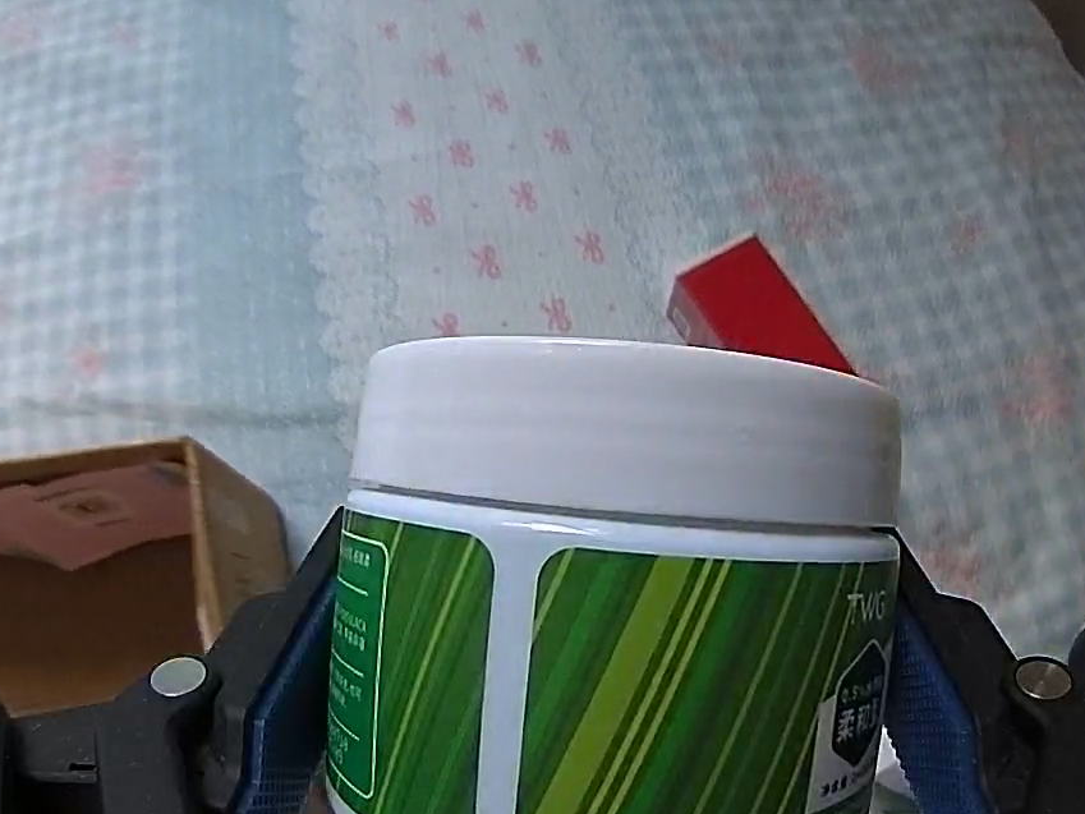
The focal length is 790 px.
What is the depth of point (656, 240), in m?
0.361
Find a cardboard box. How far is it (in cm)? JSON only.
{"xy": [70, 533], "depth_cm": 23.5}
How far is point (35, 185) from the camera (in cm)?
33.2
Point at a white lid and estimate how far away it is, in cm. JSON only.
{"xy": [502, 418], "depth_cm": 7.0}
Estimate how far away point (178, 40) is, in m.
0.378
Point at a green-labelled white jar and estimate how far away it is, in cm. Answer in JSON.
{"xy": [616, 574], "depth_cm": 6.4}
